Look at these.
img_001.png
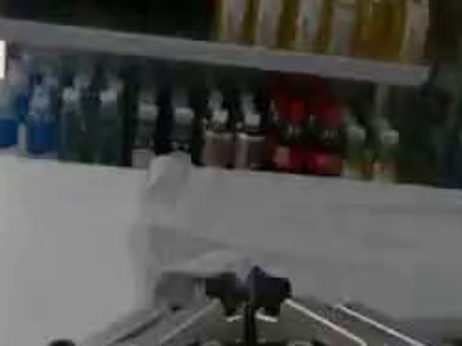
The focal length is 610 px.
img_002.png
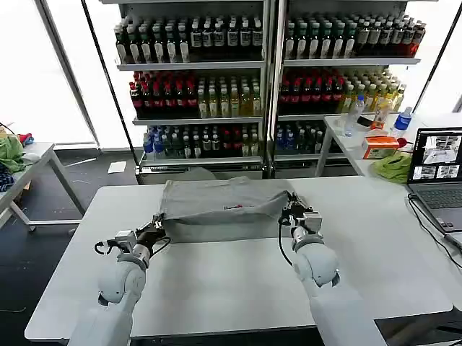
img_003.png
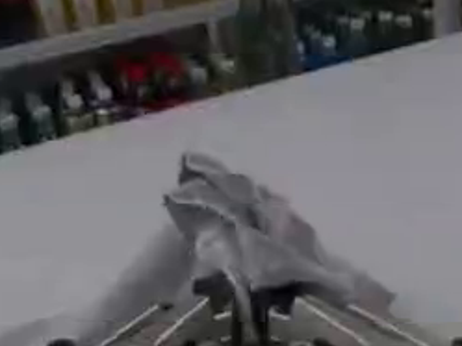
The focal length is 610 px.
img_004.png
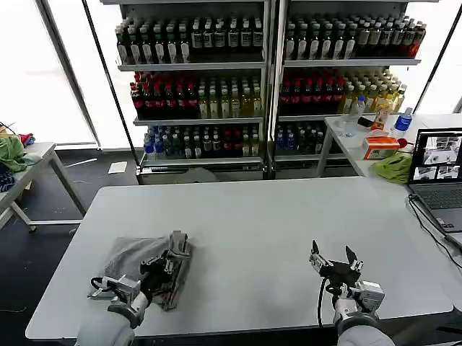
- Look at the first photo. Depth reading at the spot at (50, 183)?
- 415 millimeters.
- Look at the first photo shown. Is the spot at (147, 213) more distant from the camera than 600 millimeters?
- No.
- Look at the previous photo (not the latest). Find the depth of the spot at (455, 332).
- 289 millimeters.
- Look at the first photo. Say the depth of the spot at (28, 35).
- 1115 millimeters.
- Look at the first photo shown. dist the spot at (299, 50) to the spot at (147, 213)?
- 857 millimeters.
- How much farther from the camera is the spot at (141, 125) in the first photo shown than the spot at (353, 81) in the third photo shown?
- 630 millimeters.
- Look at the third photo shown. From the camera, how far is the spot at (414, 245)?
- 353 millimeters.
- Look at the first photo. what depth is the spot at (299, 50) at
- 1188 millimeters.
